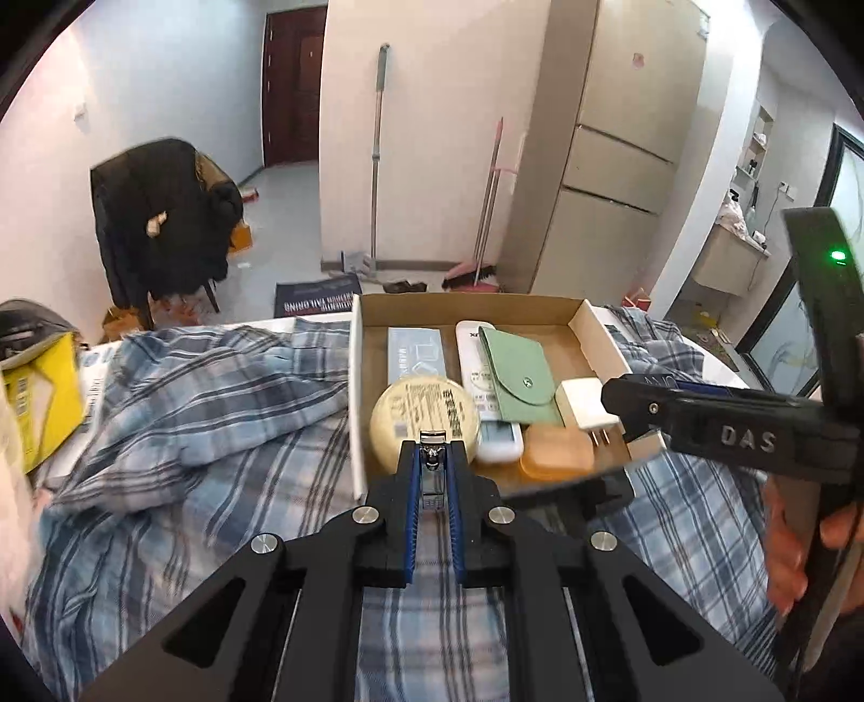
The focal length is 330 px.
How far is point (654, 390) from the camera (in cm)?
12.6
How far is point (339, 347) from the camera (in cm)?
29.4
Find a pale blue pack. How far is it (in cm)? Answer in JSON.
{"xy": [414, 353], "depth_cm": 27.3}
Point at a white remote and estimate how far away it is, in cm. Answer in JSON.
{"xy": [486, 389], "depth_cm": 26.4}
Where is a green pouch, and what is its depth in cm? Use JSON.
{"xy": [521, 375], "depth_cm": 27.6}
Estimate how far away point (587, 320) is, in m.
0.320
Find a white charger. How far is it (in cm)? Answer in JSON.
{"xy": [586, 402], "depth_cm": 26.2}
